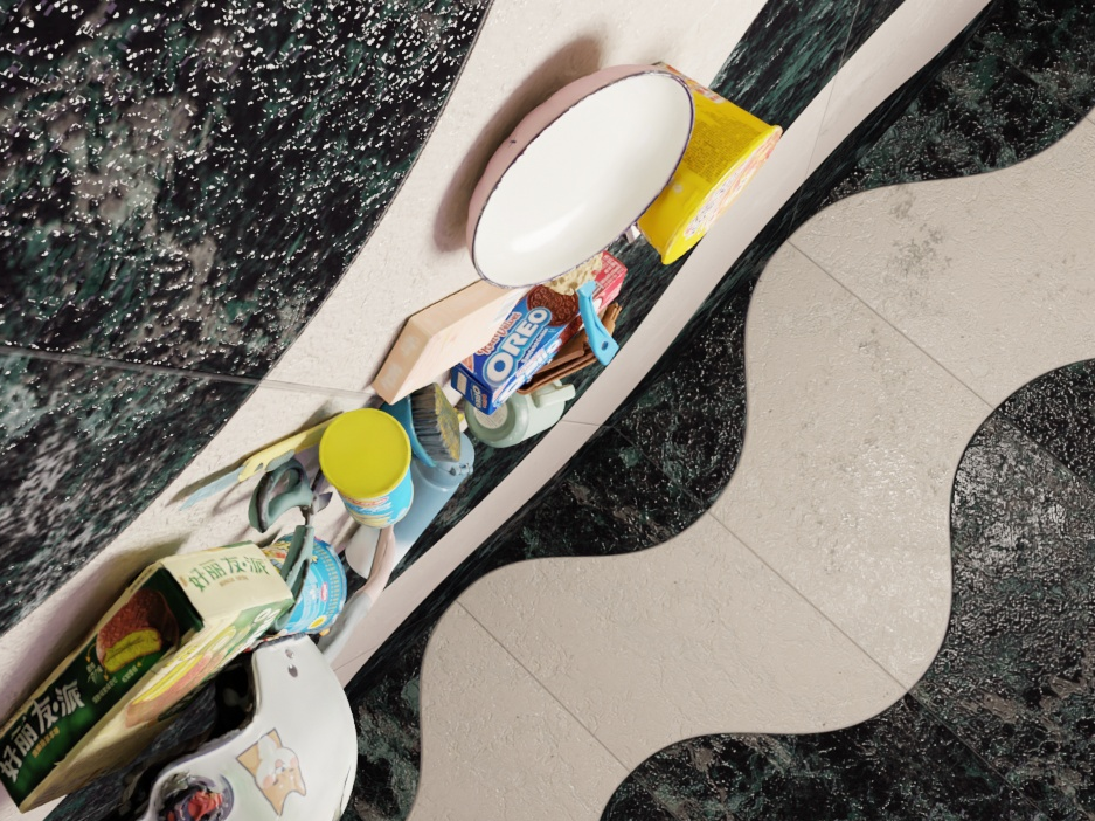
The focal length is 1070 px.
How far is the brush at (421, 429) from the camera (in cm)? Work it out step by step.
Opposite edges: (412, 392), (457, 461)
True size parallel to the image plane ≈ 7.6 cm
Size in the image = √((457 - 412)² + (461 - 392)²) = 82 px
Distance = focal length × true size / size in the image = 1070 × 7.6 / 82 = 99.2 cm
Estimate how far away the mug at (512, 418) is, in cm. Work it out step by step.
Opposite edges: (466, 423), (575, 392)
True size parallel to the image plane ≈ 12.8 cm
Size in the image = √((575 - 466)² + (423 - 392)²) = 113 px
Distance = focal length × true size / size in the image = 1070 × 12.8 / 113 = 121.2 cm
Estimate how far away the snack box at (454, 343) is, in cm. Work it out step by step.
Opposite edges: (375, 391), (529, 287)
True size parallel to the image plane ≈ 16.0 cm
Size in the image = √((529 - 375)² + (391 - 287)²) = 186 px
Distance = focal length × true size / size in the image = 1070 × 16.0 / 186 = 92.0 cm
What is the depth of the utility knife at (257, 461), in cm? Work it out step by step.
Opposite edges: (180, 504), (324, 431)
True size parallel to the image plane ≈ 12.3 cm
Size in the image = √((324 - 180)² + (504 - 431)²) = 161 px
Distance = focal length × true size / size in the image = 1070 × 12.3 / 161 = 81.7 cm
